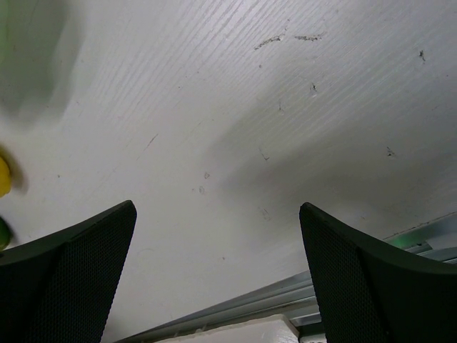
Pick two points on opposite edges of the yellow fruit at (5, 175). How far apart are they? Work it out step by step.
True span ≈ 3.7 cm
Edges: (5, 162), (5, 194)
Span in the image = 194 - 162 = 32 px
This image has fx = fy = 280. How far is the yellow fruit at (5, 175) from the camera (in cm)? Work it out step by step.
Distance from the camera = focal length * true span / span in the image = 280 * 3.7 / 32 = 32.4 cm
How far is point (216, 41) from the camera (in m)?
0.166
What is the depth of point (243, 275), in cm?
24.7
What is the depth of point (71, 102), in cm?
23.7
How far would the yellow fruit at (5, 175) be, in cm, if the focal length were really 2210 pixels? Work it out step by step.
Distance from the camera = focal length * true span / span in the image = 2210 * 3.7 / 32 = 255.5 cm
